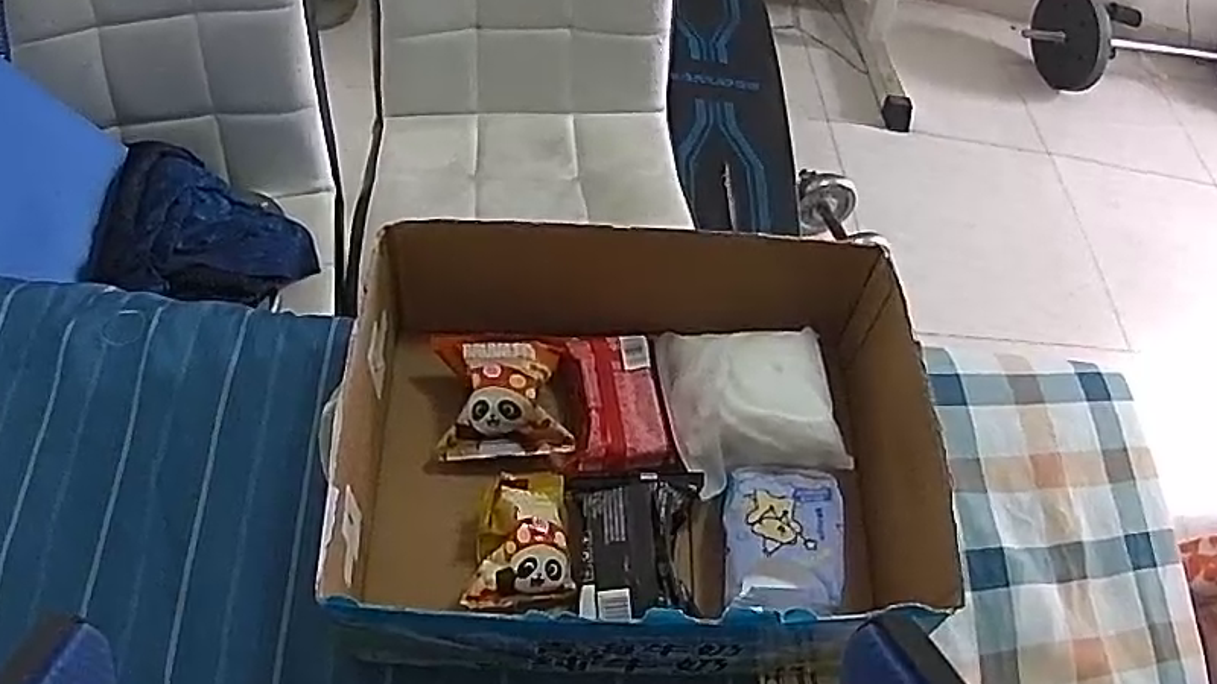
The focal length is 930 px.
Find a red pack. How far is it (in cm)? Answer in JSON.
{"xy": [613, 371], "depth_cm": 60.9}
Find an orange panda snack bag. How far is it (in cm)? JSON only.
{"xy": [504, 420], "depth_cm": 58.0}
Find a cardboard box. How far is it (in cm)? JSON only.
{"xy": [393, 570], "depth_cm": 56.6}
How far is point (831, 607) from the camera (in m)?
0.504
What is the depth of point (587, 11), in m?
1.181
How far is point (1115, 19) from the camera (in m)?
2.186
